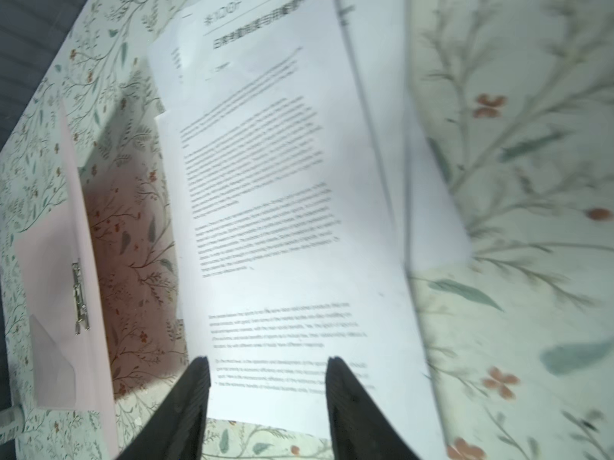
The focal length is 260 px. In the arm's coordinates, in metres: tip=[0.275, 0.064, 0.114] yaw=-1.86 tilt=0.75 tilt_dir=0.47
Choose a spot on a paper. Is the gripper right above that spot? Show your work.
Paper: pixel (295, 293)
Spot straight below the gripper: (346, 306)
Offset right in the picture ≈ -0.040 m
Offset up in the picture ≈ 0.005 m
Picture right, in the arm's axes = (cos(yaw), sin(yaw)) = (cos(-1.86), sin(-1.86)) = (-0.285, -0.958)
Picture up, in the arm's axes = (-sin(yaw), cos(yaw)) = (0.958, -0.285)
Move = offset right · picture right + offset up · picture up = -0.040 · (-0.285, -0.958) + 0.005 · (0.958, -0.285) = (0.016, 0.037) m
Target = tip + move = (0.275, 0.064) + (0.016, 0.037) = (0.291, 0.101) m
Distance to move = √(0.016² + 0.037²) = 0.040 m
Lined up (within 0.02 m)? 0.040 ≥ 0.02, so no
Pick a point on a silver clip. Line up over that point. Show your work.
Silver clip: pixel (80, 313)
Spot straight below the gripper: (346, 306)
Offset right in the picture ≈ -0.379 m
Offset up in the picture ≈ -0.054 m
Picture right, in the arm's axes = (cos(yaw), sin(yaw)) = (cos(-1.86), sin(-1.86)) = (-0.285, -0.958)
Picture up, in the arm's axes = (-sin(yaw), cos(yaw)) = (0.958, -0.285)
Move = offset right · picture right + offset up · picture up = -0.379 · (-0.285, -0.958) + (-0.054) · (0.958, -0.285) = (0.056, 0.378) m
Target = tip + move = (0.275, 0.064) + (0.056, 0.378) = (0.331, 0.442) m
Distance to move = √(0.056² + 0.378²) = 0.382 m
Lined up before moving (within 0.02 m)? 0.382 ≥ 0.02, so no
